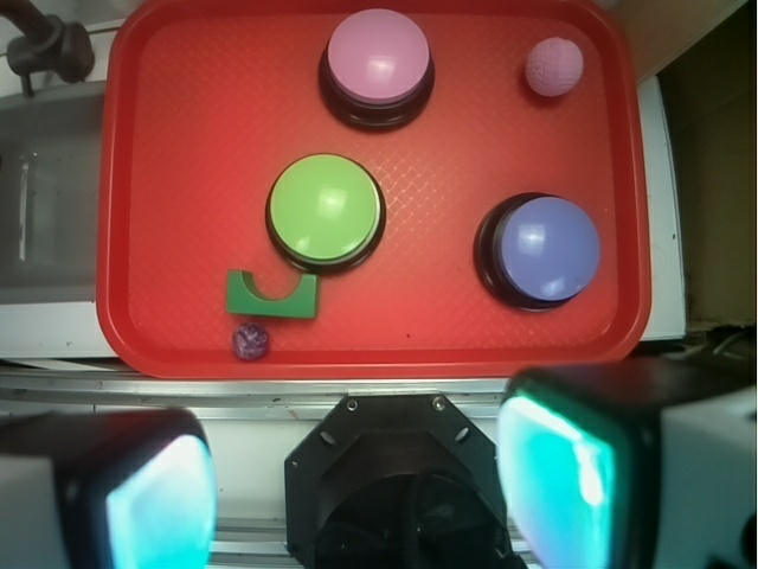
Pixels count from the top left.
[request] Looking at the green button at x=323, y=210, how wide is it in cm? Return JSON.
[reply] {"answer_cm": 7.5}
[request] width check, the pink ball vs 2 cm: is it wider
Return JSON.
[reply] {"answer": true}
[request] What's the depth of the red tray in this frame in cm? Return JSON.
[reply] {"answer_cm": 30.1}
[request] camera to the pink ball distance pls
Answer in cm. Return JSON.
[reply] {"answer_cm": 27.1}
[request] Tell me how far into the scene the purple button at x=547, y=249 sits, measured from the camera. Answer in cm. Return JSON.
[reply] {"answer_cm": 26.1}
